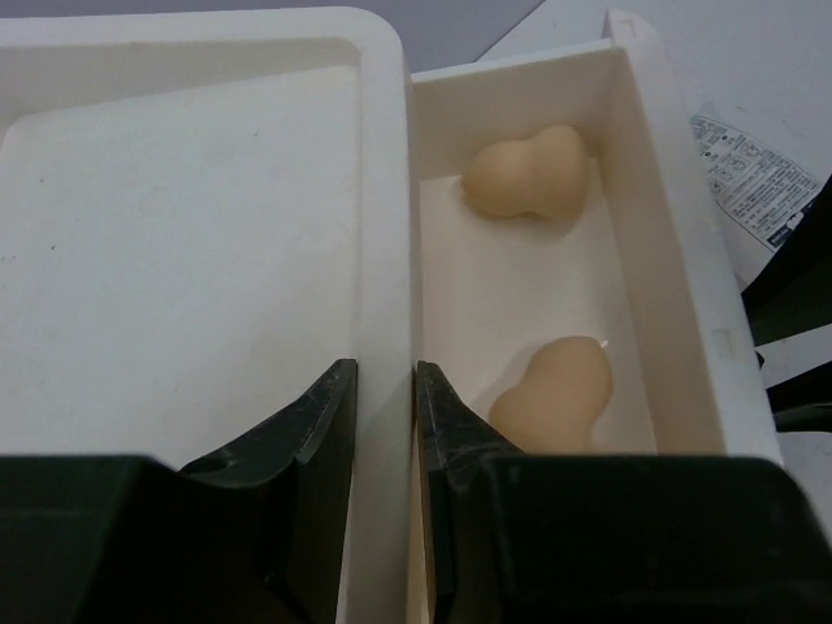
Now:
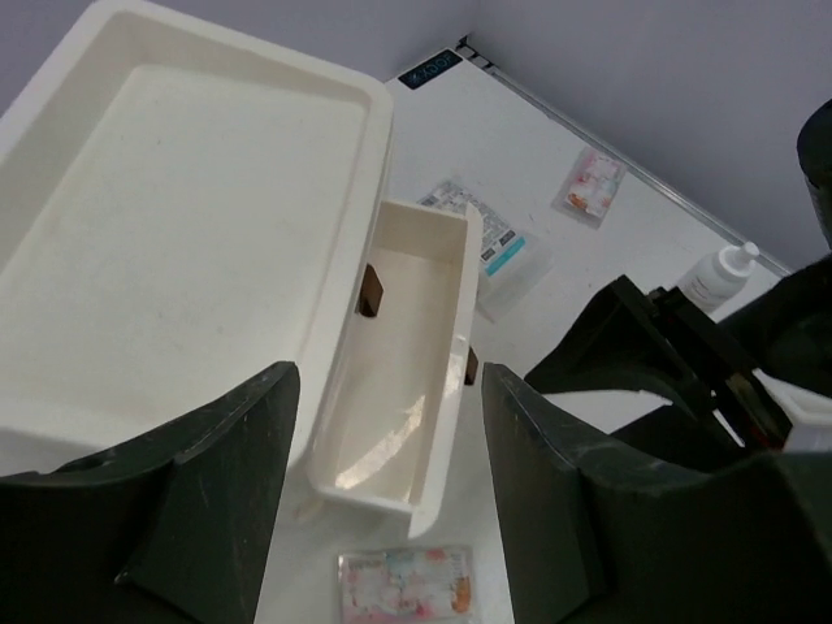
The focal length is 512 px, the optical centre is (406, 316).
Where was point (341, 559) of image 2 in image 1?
out of view
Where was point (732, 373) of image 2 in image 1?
out of view
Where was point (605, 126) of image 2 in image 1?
out of view
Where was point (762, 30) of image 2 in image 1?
out of view
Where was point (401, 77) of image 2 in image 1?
out of view
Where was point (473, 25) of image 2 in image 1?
out of view
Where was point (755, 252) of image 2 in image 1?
out of view
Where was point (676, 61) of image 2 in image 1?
out of view
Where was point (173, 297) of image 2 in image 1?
hidden
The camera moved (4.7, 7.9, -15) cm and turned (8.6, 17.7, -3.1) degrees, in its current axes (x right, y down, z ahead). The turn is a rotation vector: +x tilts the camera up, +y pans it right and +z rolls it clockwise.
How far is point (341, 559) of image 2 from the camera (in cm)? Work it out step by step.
In image 1: out of view, so can't triangulate
Depth by eye ≈ 42.5 cm
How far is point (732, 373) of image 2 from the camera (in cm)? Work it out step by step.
In image 1: out of view, so can't triangulate
Depth by eye ≈ 21.5 cm
